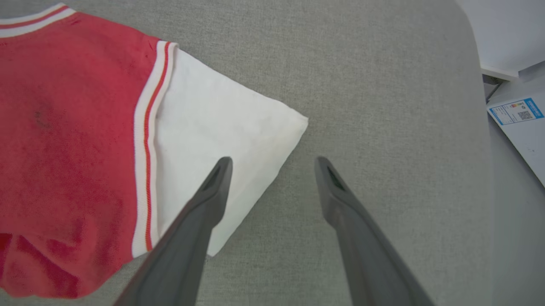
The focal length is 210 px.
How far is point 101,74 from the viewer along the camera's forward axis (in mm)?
159

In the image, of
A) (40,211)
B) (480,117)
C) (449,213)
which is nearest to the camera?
(40,211)

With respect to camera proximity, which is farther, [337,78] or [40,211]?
[337,78]

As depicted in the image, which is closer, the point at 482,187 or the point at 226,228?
the point at 226,228

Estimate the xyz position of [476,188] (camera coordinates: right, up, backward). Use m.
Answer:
(0.219, -0.040, -0.215)

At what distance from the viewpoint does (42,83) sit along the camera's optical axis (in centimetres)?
15.2

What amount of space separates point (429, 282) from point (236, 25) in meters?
0.302

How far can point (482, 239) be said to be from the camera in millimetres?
207

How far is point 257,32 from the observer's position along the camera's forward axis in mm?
194

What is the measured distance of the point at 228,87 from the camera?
0.178 metres

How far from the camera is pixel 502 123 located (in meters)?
0.646

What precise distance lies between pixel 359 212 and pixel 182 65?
0.575 feet

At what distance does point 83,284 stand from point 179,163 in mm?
105

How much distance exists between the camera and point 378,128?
197mm

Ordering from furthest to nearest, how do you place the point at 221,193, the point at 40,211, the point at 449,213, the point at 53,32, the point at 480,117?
1. the point at 480,117
2. the point at 449,213
3. the point at 53,32
4. the point at 40,211
5. the point at 221,193

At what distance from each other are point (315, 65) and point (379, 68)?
69mm

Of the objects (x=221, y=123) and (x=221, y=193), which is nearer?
(x=221, y=193)

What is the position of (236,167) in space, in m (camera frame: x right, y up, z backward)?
(-0.029, -0.013, -0.168)

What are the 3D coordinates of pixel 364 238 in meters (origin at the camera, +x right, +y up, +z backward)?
(0.030, -0.029, -0.067)

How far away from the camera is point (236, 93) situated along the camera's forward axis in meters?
0.178

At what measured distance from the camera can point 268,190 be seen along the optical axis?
6.73 inches

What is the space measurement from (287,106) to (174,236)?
14.3 cm

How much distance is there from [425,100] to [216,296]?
0.269 m
